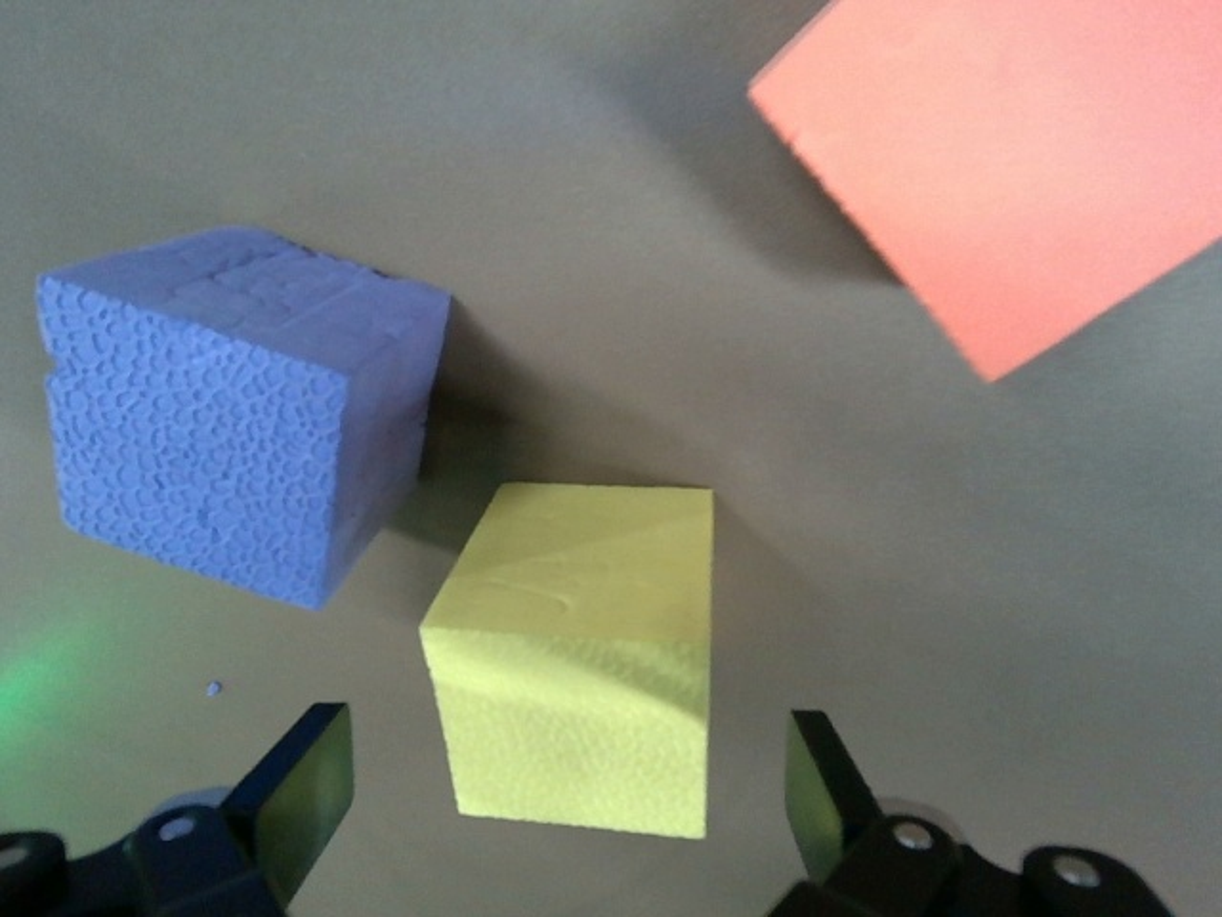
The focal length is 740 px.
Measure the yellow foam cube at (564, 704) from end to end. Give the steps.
Physical size ≈ 8.4 cm
Edges: (561, 824), (570, 486)
Size in pixels = √((570 - 561)² + (824 - 486)²) = 338 px
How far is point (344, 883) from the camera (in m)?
0.32
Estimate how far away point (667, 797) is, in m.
0.17
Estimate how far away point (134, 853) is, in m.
0.10
